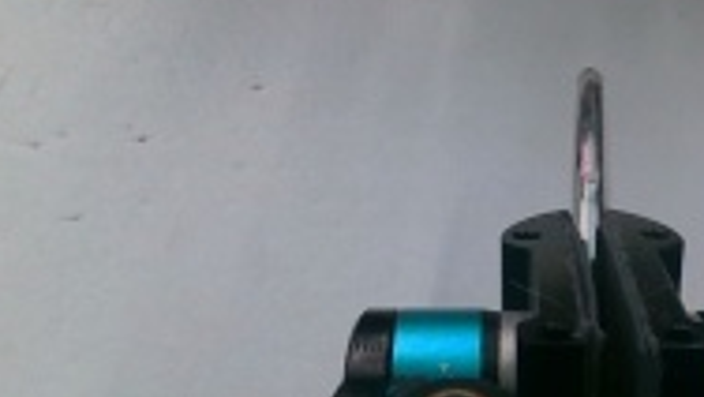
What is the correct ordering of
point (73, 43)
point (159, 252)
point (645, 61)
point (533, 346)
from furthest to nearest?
point (73, 43) > point (645, 61) > point (159, 252) > point (533, 346)

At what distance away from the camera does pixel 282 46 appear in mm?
245

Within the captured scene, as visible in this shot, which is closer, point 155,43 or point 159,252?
point 159,252

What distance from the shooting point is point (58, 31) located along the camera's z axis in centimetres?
25.6

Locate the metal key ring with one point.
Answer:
[586,151]

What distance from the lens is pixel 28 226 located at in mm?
212

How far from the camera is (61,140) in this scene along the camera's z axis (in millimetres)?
229

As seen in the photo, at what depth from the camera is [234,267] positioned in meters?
0.20

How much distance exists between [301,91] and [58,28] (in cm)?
7.5

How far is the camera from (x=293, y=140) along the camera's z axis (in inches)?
8.75

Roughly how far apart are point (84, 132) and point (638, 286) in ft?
0.58

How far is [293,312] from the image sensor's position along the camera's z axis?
0.19m

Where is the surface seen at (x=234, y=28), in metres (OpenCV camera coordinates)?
(-0.032, -0.049, 0.252)

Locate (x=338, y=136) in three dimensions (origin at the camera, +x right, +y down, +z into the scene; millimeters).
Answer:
(-2, -16, 222)

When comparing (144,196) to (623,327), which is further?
(144,196)

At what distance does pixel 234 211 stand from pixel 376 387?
128 mm

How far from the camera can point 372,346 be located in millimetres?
88
